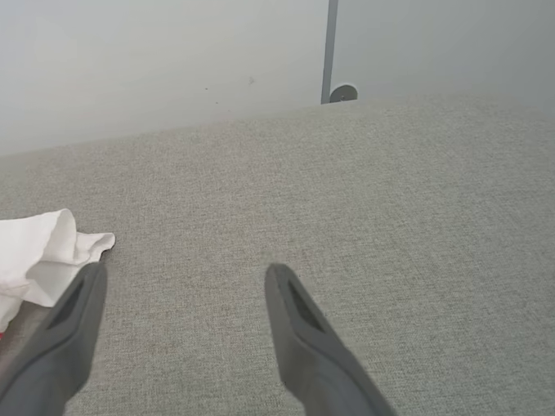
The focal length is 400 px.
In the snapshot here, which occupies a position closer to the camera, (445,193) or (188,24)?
(445,193)

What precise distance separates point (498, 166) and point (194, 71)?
376mm

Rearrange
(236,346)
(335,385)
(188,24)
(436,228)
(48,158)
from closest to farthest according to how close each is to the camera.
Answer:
1. (335,385)
2. (236,346)
3. (436,228)
4. (48,158)
5. (188,24)

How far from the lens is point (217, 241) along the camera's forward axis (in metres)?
0.27

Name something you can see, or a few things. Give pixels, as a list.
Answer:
- white sleeve (10,255)

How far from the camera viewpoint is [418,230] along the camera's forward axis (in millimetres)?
287

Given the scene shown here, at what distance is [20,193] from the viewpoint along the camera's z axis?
12.17 inches

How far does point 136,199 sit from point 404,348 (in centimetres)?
20.1

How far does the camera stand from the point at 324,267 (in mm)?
260

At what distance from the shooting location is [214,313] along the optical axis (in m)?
0.23

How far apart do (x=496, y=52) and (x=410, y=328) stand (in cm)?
62.6

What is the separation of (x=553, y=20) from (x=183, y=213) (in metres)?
0.69

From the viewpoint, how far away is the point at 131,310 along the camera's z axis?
22.8 cm

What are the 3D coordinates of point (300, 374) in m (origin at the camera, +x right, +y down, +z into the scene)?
(0.004, 0.034, 0.087)

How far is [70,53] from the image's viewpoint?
19.20 inches

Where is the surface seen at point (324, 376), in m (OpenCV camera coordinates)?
(0.009, 0.032, 0.082)

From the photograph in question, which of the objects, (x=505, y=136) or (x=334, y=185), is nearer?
(x=334, y=185)

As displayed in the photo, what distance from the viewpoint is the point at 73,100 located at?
52.6 cm
